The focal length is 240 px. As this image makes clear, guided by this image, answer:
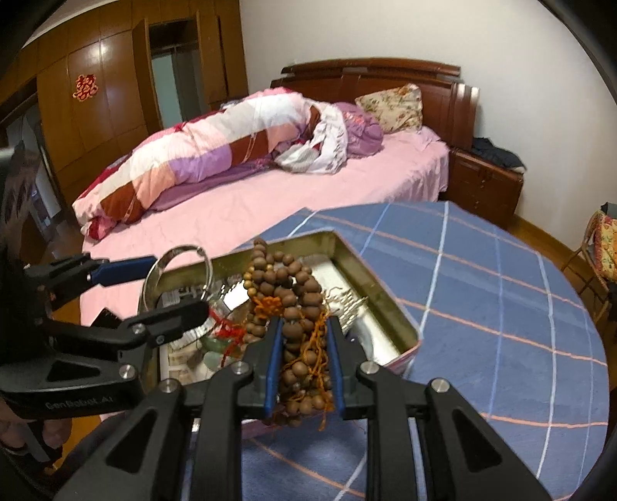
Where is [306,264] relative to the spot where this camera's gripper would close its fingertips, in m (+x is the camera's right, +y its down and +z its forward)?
(0.005, -0.036, 0.127)

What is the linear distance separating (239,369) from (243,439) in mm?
106

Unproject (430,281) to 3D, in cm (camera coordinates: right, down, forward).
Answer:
(14.3, 1.9, 23.3)

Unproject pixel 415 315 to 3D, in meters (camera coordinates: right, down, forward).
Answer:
(0.112, 0.050, 0.207)

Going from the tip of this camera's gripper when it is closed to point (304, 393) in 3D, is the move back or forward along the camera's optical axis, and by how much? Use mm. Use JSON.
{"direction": "back", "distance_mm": 21}

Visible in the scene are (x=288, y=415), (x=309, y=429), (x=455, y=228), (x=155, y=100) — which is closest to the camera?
(x=288, y=415)

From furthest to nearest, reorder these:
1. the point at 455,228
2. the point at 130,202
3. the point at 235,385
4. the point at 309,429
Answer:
the point at 130,202 > the point at 455,228 > the point at 309,429 > the point at 235,385

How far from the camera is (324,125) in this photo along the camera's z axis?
0.90m

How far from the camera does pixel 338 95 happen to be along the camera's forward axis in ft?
5.22

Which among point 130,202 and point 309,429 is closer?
point 309,429

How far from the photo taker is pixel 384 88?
4.281ft

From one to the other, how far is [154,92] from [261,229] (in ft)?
7.41

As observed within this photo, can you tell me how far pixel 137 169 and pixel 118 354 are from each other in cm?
85.1

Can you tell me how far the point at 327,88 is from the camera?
5.385 feet

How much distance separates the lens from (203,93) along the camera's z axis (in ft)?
6.84

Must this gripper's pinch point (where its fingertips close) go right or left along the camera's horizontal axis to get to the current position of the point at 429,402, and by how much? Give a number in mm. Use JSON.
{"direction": "right", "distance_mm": 41}

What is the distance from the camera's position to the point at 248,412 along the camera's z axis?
0.216 ft

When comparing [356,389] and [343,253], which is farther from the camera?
[343,253]

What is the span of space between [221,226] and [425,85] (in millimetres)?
1630

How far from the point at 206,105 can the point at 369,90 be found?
190.7cm

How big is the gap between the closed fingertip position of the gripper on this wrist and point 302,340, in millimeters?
15

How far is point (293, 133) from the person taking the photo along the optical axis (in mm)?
862

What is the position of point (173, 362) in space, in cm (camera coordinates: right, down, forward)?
(-11.1, 8.6, 17.3)

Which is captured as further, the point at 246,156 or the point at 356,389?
the point at 246,156

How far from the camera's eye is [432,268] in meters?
0.24

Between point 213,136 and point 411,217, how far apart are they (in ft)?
2.43

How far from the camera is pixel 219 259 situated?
21.1 centimetres
